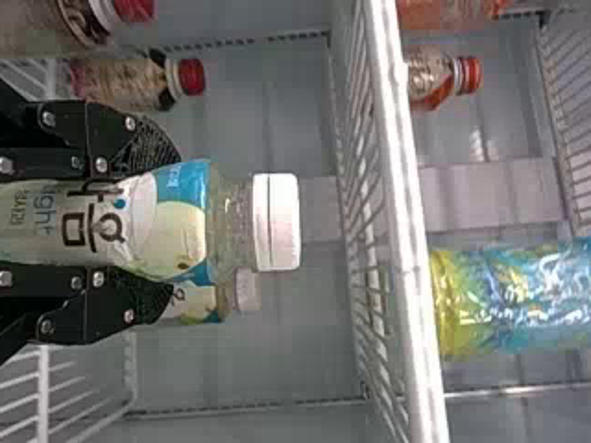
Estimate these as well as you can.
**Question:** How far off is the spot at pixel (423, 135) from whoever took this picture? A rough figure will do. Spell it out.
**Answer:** Five hundred thirty-two millimetres

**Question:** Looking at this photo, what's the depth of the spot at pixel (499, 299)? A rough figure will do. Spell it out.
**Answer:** Two hundred nine millimetres

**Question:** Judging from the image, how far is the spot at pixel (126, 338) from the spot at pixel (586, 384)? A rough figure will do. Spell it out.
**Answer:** Five hundred thirty-nine millimetres

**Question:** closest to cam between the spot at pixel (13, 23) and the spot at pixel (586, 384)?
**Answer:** The spot at pixel (13, 23)

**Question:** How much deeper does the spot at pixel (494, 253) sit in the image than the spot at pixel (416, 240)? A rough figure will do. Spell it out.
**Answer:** Fifty-four millimetres

